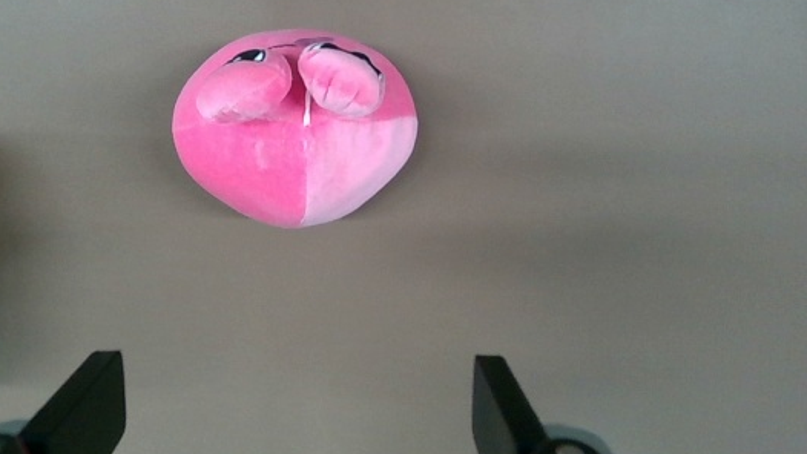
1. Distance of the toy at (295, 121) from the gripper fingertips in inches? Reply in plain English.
9.4 inches in a straight line.
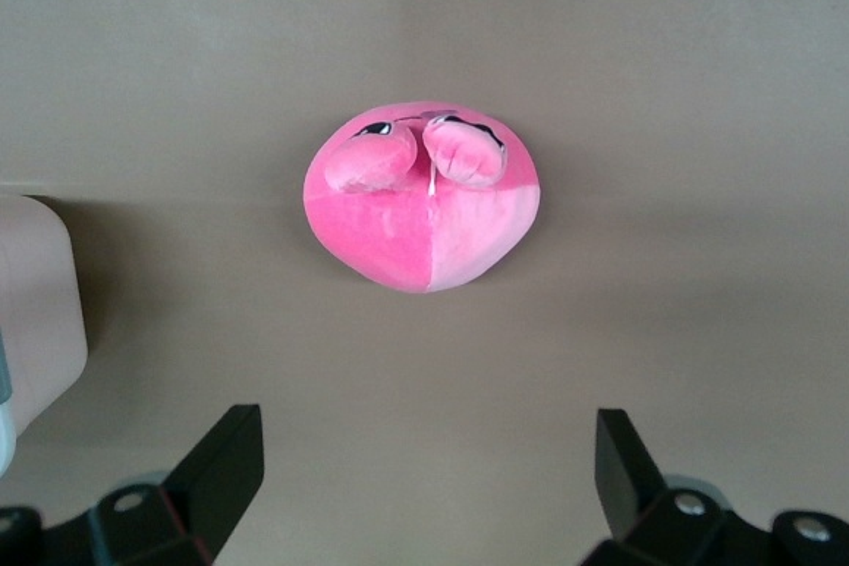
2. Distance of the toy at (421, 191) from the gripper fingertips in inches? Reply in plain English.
9.2 inches in a straight line.
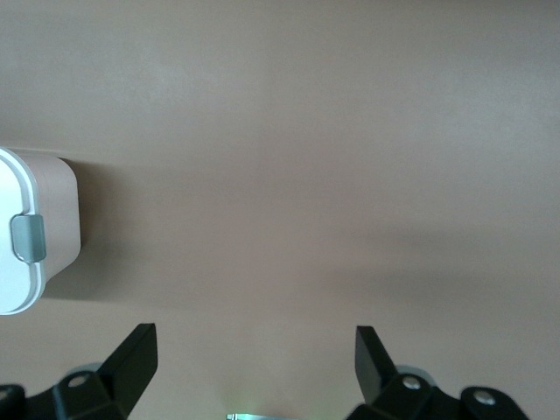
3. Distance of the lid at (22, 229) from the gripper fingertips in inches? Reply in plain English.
16.9 inches in a straight line.
